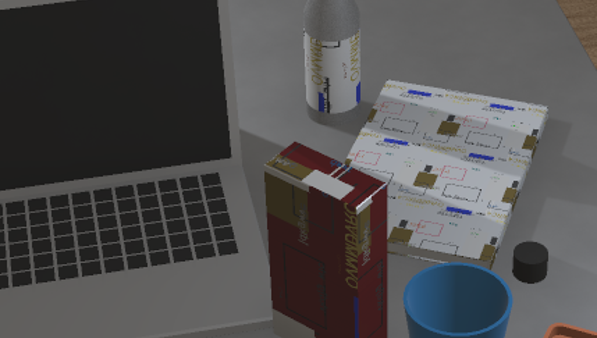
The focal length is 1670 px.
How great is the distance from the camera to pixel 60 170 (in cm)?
146.1

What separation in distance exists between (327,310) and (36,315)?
0.243m

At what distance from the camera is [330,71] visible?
59.64 inches

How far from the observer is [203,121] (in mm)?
1463

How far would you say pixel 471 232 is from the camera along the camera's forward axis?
1.405m

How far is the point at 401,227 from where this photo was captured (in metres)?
1.414

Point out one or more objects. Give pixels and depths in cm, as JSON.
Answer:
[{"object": "box", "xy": [327, 258], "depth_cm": 123.8}, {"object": "laptop", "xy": [61, 174], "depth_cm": 146.3}]

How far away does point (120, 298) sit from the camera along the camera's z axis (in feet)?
4.452

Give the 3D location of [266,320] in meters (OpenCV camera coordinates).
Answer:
(-0.025, 0.121, 1.333)

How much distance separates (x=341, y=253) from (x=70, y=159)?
0.335 m

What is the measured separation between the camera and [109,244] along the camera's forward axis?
4.630 ft

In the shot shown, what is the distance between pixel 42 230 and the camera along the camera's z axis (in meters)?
1.427

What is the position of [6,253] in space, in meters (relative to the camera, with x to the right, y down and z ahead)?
(-0.245, 0.071, 1.406)

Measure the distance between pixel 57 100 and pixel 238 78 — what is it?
0.244m

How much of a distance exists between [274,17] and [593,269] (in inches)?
18.95
